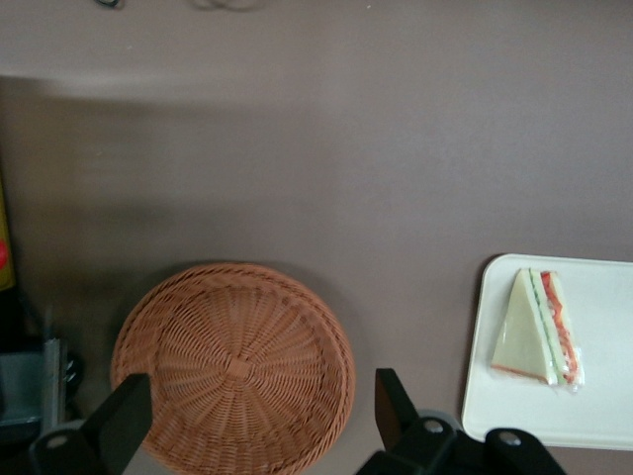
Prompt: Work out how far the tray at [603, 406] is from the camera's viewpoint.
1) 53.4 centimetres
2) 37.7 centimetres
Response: 1)

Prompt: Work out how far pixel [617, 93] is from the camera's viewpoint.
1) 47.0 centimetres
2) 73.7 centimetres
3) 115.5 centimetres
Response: 1)

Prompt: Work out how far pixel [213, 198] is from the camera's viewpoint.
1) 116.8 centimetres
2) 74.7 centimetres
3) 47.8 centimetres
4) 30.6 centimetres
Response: 3)

